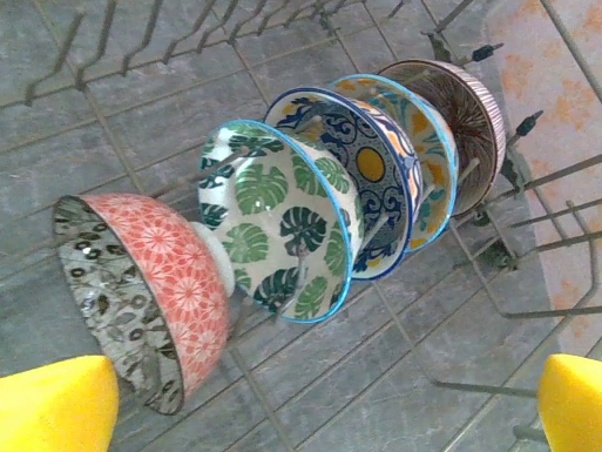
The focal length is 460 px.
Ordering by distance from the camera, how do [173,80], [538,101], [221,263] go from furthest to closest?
[538,101] > [173,80] > [221,263]

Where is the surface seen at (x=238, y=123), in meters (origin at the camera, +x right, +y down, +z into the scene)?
(-0.033, -0.055, 0.246)

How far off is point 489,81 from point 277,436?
16.05 inches

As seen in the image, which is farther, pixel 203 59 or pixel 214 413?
pixel 203 59

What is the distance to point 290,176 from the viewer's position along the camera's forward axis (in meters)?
0.298

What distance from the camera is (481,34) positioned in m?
0.496

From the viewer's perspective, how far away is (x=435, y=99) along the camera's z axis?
28.5 cm

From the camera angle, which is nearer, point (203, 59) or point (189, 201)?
point (189, 201)

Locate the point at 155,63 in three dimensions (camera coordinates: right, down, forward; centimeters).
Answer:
(-11.0, -12.3, 34.8)

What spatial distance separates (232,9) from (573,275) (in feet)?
1.407

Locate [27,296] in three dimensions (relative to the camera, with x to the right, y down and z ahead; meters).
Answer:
(-0.163, 0.042, 0.283)

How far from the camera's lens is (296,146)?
22.1cm

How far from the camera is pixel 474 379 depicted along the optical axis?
38.0 cm

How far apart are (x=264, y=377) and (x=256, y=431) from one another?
3.4 cm

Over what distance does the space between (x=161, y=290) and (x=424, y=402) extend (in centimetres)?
25.4

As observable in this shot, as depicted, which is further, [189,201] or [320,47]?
[320,47]

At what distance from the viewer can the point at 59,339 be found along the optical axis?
0.931 feet

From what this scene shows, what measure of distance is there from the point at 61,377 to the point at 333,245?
21.9 centimetres

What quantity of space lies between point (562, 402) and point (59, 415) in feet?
0.293

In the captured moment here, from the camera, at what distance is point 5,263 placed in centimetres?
28.4

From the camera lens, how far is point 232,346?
0.283 meters

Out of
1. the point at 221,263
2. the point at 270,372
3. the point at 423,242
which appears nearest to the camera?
the point at 221,263

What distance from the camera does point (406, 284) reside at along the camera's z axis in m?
0.379
